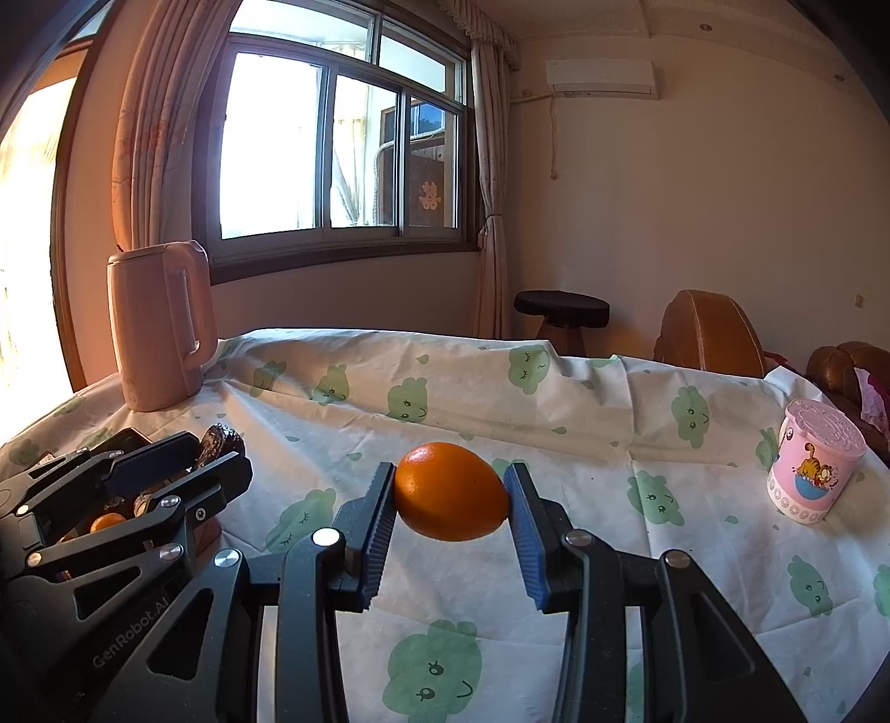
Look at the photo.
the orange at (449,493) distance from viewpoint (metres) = 0.10
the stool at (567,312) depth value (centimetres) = 182
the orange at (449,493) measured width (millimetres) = 36
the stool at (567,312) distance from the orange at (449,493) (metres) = 1.90
